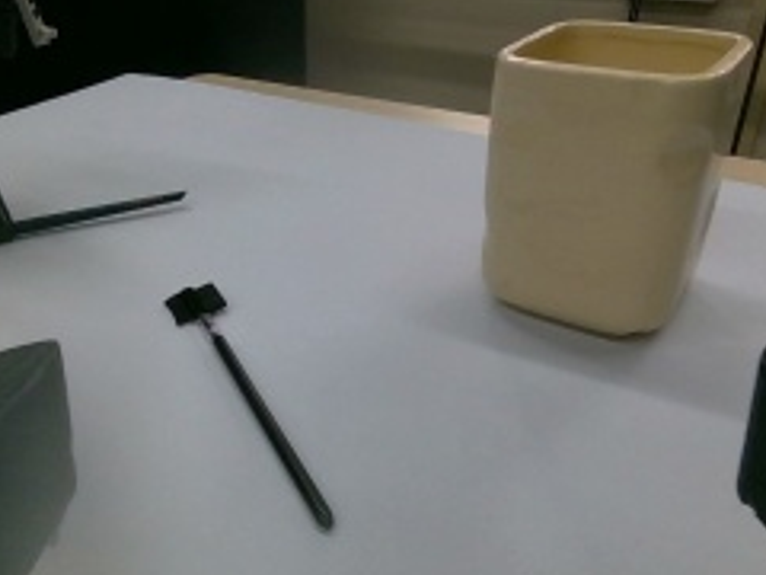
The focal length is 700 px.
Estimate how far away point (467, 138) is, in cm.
50.8
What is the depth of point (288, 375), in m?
0.286
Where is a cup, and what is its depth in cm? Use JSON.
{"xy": [611, 177], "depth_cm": 25.2}
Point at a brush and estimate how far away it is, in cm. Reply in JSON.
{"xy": [247, 397], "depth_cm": 27.0}
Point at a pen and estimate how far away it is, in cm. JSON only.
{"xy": [94, 212], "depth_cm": 41.6}
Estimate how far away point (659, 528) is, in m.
0.212
